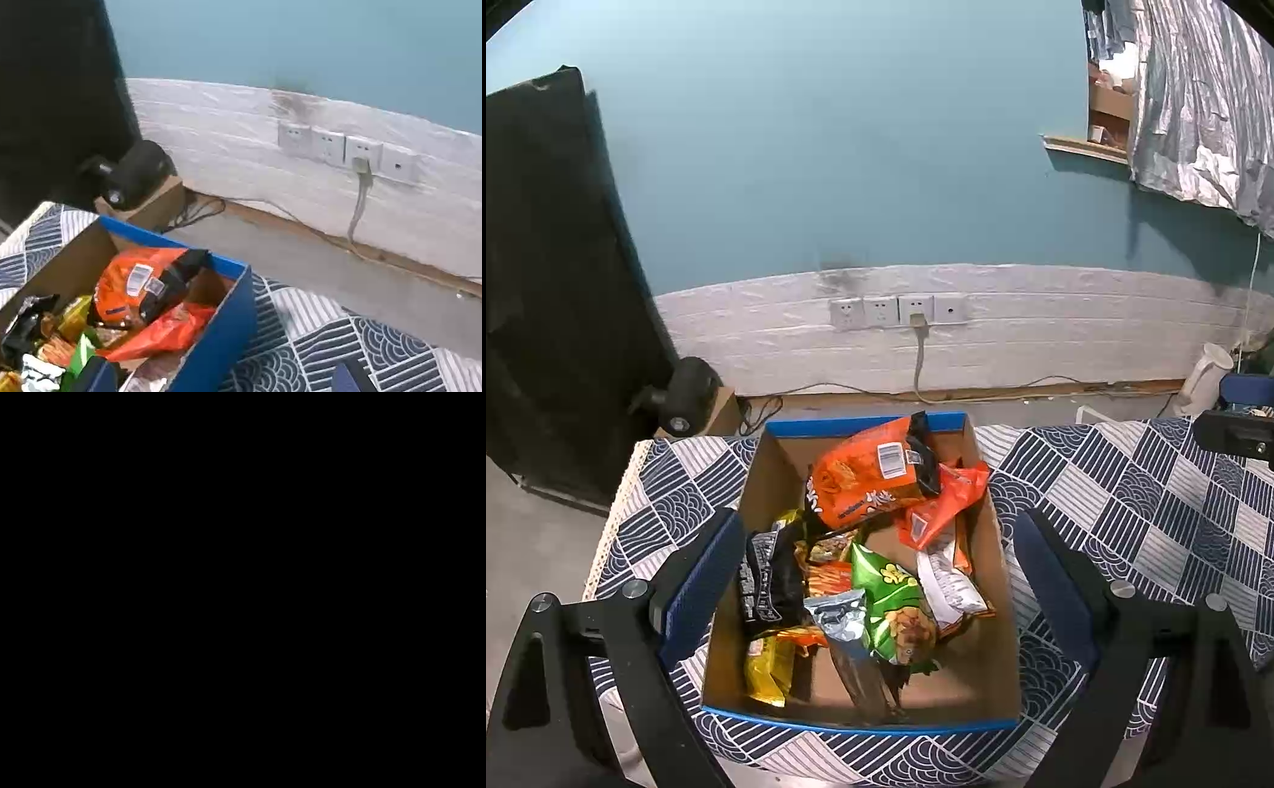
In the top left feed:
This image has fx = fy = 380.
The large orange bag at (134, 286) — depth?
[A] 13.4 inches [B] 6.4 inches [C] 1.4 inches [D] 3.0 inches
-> A
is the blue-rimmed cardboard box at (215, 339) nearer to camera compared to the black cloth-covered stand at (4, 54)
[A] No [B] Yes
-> B
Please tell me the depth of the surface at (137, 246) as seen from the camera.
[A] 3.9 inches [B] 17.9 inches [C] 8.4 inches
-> B
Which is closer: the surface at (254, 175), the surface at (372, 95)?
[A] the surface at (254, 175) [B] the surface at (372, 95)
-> B
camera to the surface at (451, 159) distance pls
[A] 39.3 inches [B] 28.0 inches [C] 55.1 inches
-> B
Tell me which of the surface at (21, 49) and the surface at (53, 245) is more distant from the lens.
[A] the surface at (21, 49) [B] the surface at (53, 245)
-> A
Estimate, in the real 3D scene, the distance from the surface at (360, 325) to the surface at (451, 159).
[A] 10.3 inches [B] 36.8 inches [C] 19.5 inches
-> C
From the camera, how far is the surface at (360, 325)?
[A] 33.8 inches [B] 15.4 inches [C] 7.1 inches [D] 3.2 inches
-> B
